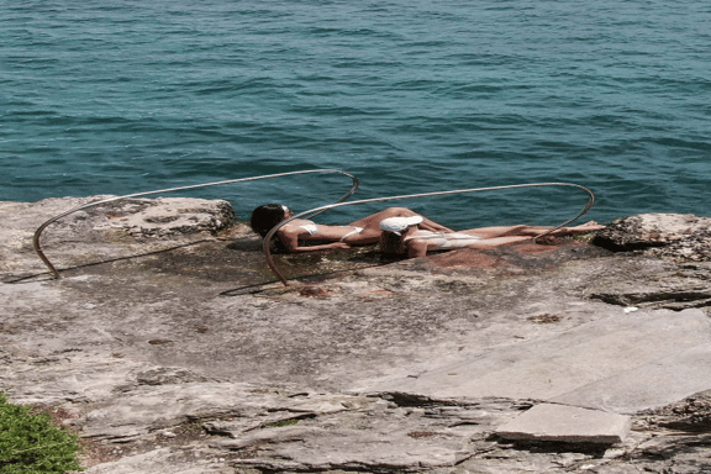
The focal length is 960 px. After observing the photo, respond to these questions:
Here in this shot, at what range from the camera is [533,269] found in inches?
418

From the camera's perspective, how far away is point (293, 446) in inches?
253

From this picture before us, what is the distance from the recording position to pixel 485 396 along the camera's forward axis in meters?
6.87

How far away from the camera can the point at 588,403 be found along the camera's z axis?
21.4ft

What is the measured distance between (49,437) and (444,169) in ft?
46.6

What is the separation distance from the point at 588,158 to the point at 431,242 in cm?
1002

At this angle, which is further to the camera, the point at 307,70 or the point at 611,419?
the point at 307,70

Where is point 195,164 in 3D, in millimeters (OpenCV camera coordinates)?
(-3410, -1542, 20528)

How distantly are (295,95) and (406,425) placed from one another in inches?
766

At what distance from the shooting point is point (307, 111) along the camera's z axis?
24.2 metres

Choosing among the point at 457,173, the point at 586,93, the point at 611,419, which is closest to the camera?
the point at 611,419

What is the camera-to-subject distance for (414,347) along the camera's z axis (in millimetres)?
8383

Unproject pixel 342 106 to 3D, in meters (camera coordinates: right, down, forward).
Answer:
(-0.33, -3.34, 24.56)

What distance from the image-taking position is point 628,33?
2993 centimetres

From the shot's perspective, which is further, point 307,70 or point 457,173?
point 307,70

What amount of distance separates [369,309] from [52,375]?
3051 millimetres

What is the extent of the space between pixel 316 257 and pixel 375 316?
2845mm

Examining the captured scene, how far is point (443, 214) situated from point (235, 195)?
169 inches

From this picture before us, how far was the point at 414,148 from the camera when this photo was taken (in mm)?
21405

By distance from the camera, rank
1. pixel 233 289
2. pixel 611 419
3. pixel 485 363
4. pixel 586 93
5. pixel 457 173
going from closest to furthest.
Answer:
1. pixel 611 419
2. pixel 485 363
3. pixel 233 289
4. pixel 457 173
5. pixel 586 93

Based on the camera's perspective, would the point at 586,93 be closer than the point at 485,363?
No

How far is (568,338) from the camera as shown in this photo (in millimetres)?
8038

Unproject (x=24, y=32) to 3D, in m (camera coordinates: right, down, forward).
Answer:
(-10.74, -6.63, 31.23)
